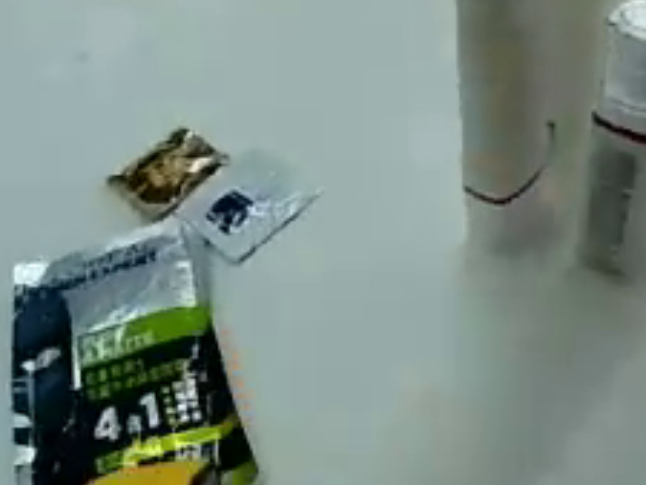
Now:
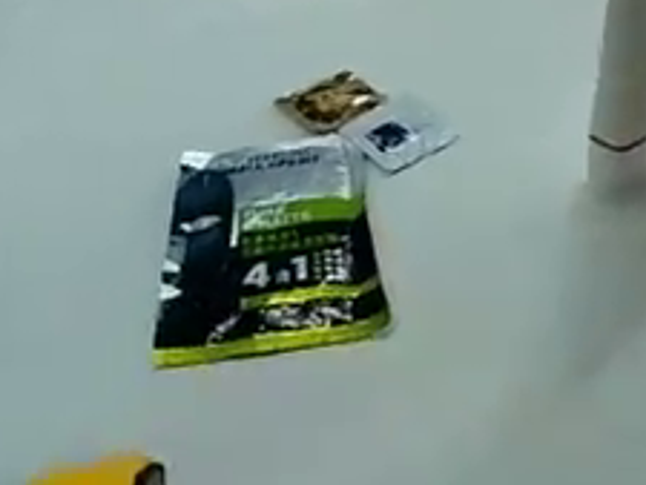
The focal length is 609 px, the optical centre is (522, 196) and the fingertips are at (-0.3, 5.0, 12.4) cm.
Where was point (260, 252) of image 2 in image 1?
[106, 393]
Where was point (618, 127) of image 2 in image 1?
[499, 175]
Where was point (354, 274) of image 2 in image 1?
[210, 411]
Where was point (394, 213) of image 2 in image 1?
[245, 319]
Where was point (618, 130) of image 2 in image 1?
[499, 179]
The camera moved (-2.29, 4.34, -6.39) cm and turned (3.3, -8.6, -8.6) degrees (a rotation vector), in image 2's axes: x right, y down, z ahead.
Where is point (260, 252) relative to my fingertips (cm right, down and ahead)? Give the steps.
In image 1: (106, 393)
Lens distortion: too large to triangulate
Estimated depth ≈ 29.3 cm
Right of the camera ≈ -13.5 cm
Down from the camera ≈ 2.9 cm
From the fingertips = (right, down, depth) - fingertips = (-13.5, 2.9, 29.3) - (-0.3, 5.0, 12.4) = (-13.2, -2.1, 16.9) cm
Between the fingers? no
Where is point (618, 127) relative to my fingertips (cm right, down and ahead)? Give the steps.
In image 1: (499, 175)
Lens distortion: small
Corrected for the turn = (499, 175) rotated by (-3.3, 8.6, 8.6) degrees = (591, 214)
Shift in y = 214 - 127 = 87 px
Pixels from centre = 214 - 196 = 18 px
Depth = (focal length · move down - pixels from centre · move ahead) / shift = (609 · 4.34 - 18 · (-6.39)) / 87 = (2643.06 - (-115.02)) / 87 = 2758.08 / 87 = 31.7 cm
Right of the camera = (x - centre x) · depth / focal length = (618 - 522) · 31.7 / 609 = 5.0 cm
Down from the camera = (y - centre y) · depth / focal length = (127 - 196) · 31.7 / 609 = -3.6 cm
From the fingertips = (right, down, depth) - fingertips = (5.0, -3.6, 31.7) - (-0.3, 5.0, 12.4) = (5.3, -8.6, 19.3) cm
Between the fingers? no
